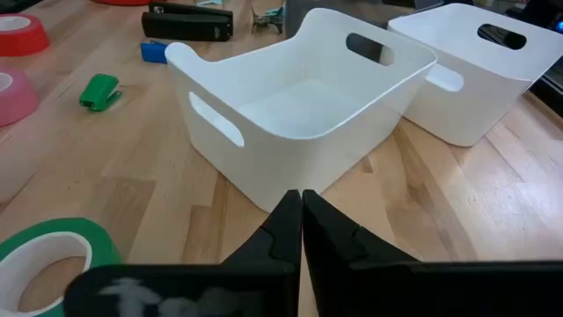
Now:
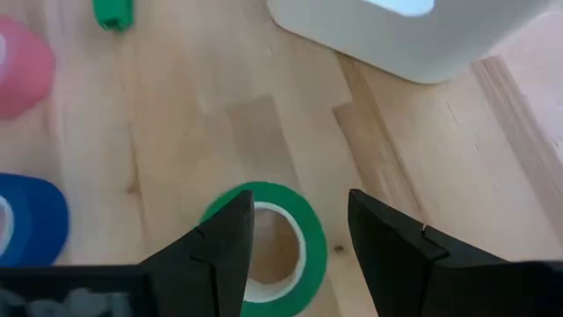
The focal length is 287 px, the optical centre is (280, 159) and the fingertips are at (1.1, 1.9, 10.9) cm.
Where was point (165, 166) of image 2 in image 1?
[42, 198]
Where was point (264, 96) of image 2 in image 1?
[152, 181]
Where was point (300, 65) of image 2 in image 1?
[190, 172]
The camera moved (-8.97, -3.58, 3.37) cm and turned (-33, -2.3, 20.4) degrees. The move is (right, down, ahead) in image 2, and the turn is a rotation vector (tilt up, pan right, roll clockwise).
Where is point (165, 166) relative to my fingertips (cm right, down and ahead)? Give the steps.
Same point in image 1: (42, 198)
Lens distortion: small
Corrected for the turn = (42, 198) rotated by (33, 2.3, -20.4) degrees = (58, 111)
Shift in x = 58 - 165 = -107 px
Pixels from centre = 58 - 280 = -222 px
Depth = (focal length * move right - pixels from centre * move ahead) / shift = (287 * (-8.97) - (-222) * 3.37) / (-107) = (-2574.39 - (-748.14)) / (-107) = -1826.25 / (-107) = 17.1 cm
Right of the camera = (x - centre x) * depth / focal length = (165 - 280) * 17.1 / 287 = -6.9 cm
Down from the camera = (y - centre y) * depth / focal length = (166 - 159) * 17.1 / 287 = 0.4 cm
From the fingertips = (right, down, depth) - fingertips = (-6.9, 0.4, 17.1) - (1.1, 1.9, 10.9) = (-8.0, -1.5, 6.2) cm
Between the fingers? no
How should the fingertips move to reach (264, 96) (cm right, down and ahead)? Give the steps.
Same point in image 1: (152, 181)
Lens distortion: small
Corrected for the turn = (152, 181) rotated by (33, 2.3, -20.4) degrees = (141, 56)
Shift in x = 141 - 264 = -123 px
Pixels from centre = 141 - 280 = -139 px
Depth = (focal length * move right - pixels from centre * move ahead) / shift = (287 * (-8.97) - (-139) * 3.37) / (-123) = (-2574.39 - (-468.43)) / (-123) = -2105.96 / (-123) = 17.1 cm
Right of the camera = (x - centre x) * depth / focal length = (264 - 280) * 17.1 / 287 = -1.0 cm
Down from the camera = (y - centre y) * depth / focal length = (96 - 159) * 17.1 / 287 = -3.8 cm
From the fingertips = (right, down, depth) - fingertips = (-1.0, -3.8, 17.1) - (1.1, 1.9, 10.9) = (-2.1, -5.7, 6.2) cm
Between the fingers? no
